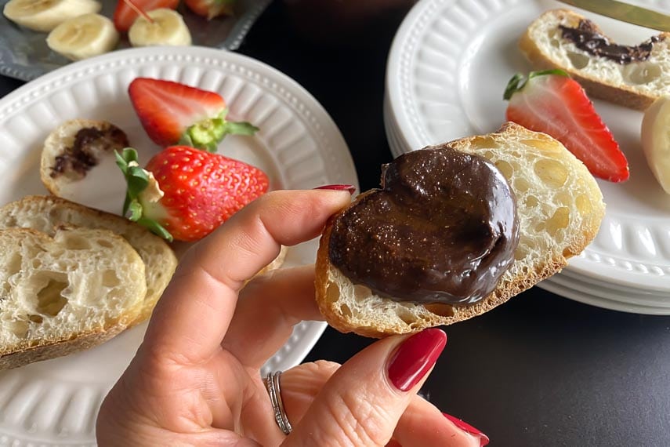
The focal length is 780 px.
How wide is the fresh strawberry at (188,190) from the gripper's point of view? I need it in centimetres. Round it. roughly 4 centimetres
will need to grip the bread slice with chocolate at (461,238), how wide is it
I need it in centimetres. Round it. Roughly 5 centimetres.
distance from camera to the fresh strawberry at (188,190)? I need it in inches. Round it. Depth: 12 inches.
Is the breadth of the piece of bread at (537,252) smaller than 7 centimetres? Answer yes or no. Yes.
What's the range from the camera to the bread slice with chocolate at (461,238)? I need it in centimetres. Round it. 21 centimetres from the camera.
